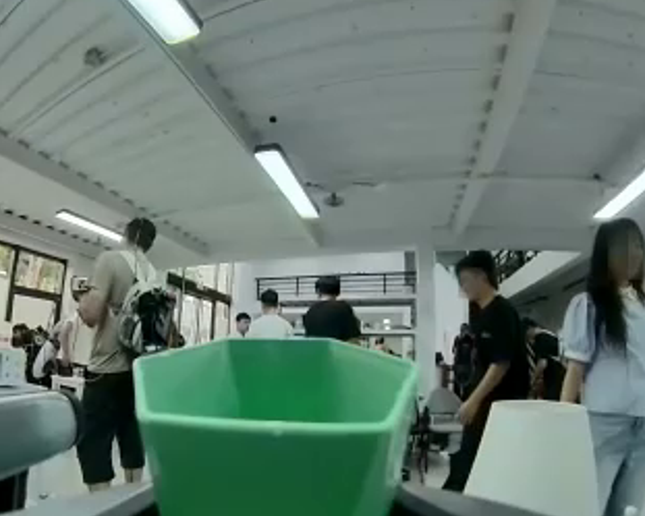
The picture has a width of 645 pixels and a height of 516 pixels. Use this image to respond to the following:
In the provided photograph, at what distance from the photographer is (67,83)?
6.027 ft

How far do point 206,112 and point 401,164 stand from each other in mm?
1826

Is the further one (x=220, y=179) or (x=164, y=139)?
(x=220, y=179)

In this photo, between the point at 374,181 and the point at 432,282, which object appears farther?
the point at 432,282

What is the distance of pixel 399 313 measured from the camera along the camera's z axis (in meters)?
4.438

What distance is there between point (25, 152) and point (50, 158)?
0.276 metres

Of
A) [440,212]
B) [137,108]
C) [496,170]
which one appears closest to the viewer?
[137,108]

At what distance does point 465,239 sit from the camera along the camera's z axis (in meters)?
4.477

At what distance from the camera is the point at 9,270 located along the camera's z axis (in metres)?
3.576

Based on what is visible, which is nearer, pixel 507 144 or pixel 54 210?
pixel 507 144

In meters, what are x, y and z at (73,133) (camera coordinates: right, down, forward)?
(-2.171, -1.265, 2.325)

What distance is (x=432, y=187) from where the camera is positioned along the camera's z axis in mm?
3568

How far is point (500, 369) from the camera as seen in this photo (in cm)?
146.5

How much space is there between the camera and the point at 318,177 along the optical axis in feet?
10.933

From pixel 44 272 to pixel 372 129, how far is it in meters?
5.506

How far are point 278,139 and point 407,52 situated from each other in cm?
127.1

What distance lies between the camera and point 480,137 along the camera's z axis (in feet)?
8.748

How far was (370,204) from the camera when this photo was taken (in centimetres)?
399.8

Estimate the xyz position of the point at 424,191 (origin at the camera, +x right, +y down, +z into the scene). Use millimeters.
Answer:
(1163, -776, 3674)

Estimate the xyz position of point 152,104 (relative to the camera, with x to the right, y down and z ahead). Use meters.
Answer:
(-1.278, -1.281, 2.233)

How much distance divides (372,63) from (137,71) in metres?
1.585

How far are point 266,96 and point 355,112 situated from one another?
693 mm

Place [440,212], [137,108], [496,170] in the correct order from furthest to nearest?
[440,212]
[496,170]
[137,108]
